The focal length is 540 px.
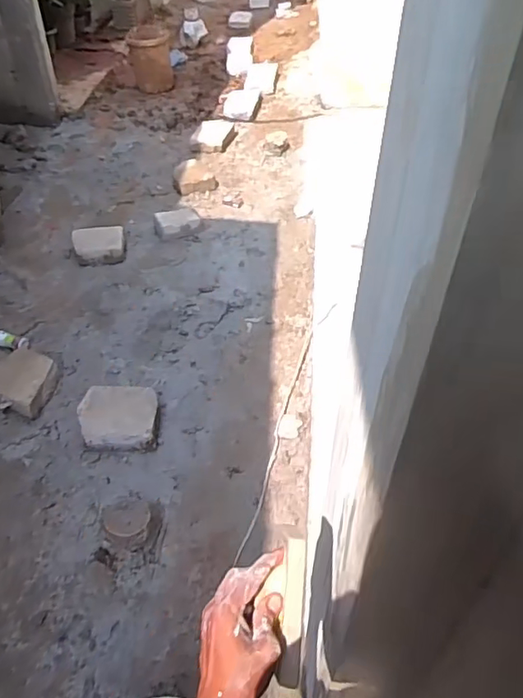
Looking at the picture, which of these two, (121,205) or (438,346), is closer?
(438,346)

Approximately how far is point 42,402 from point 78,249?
834 mm

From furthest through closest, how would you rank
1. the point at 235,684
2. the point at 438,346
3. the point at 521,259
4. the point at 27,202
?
the point at 27,202 > the point at 235,684 > the point at 438,346 > the point at 521,259

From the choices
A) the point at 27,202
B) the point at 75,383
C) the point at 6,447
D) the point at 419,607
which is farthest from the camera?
the point at 27,202

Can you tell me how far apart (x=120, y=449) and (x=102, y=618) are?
460mm

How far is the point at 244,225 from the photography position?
8.170 feet

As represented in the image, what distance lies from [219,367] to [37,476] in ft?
2.140

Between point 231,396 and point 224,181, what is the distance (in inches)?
57.75

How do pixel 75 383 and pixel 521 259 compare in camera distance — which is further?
pixel 75 383

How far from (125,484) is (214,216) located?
1.479 m

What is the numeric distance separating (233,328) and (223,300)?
0.523 feet

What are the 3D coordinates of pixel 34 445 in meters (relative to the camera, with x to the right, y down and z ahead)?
(-0.658, 0.281, 1.580)

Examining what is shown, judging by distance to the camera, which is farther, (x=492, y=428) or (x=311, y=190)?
(x=311, y=190)

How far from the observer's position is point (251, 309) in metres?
2.055

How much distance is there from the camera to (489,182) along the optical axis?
248 millimetres

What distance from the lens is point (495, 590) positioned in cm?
53.7

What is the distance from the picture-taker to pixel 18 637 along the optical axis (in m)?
1.226

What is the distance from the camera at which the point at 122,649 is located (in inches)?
47.46

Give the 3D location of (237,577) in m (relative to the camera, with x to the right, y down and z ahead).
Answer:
(-0.025, 0.235, 0.560)

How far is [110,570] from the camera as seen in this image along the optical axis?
1.313 m

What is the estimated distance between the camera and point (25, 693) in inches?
44.05

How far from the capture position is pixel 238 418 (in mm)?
1661

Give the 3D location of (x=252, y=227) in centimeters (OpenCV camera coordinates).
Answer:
(-4.3, -55.0, 246.7)
